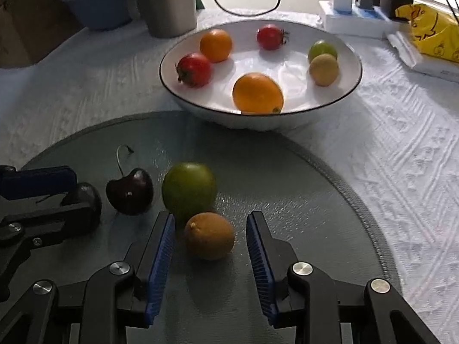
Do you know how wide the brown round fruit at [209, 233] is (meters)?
0.024 m
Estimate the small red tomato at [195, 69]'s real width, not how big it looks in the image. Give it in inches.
1.2 in
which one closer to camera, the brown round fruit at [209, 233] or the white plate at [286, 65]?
the brown round fruit
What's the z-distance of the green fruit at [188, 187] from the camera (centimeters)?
13.6 cm
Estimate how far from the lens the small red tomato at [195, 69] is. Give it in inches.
8.5 in
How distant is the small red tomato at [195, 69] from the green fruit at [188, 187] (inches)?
4.6 in
